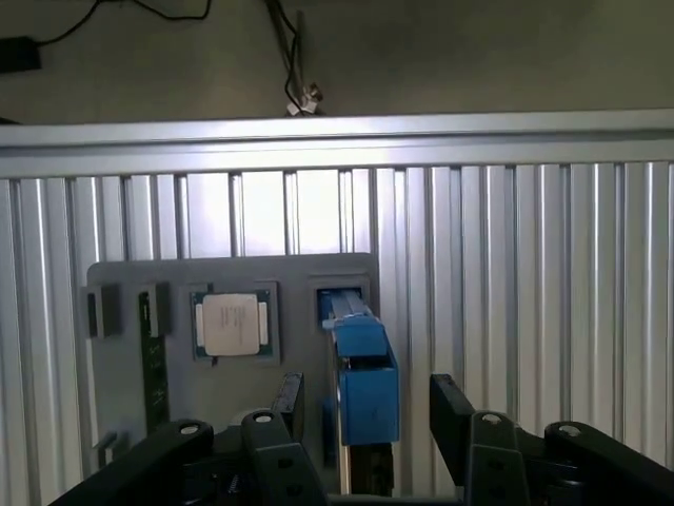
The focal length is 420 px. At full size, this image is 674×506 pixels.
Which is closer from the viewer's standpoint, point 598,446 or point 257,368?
point 598,446

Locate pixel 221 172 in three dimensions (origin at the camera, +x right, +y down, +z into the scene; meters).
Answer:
(-0.082, -0.061, 0.297)

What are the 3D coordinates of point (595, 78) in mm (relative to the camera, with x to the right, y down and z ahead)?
(704, -487, 1114)

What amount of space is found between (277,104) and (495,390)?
0.987 m

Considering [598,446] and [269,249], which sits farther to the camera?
[269,249]

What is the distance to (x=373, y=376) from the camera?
142mm

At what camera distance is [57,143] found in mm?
294

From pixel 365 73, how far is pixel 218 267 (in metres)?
0.961

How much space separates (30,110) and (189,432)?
4.469ft

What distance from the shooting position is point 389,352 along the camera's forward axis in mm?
150

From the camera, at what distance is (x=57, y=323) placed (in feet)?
0.978

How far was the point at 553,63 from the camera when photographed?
3.636 feet

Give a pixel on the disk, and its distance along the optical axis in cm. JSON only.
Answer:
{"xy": [363, 385], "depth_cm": 14.2}

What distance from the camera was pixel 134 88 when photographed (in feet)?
3.629

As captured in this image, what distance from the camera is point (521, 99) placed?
1.109 meters

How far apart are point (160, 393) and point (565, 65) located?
49.83 inches

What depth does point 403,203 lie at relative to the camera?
0.299 metres

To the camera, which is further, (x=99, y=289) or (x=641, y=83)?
(x=641, y=83)
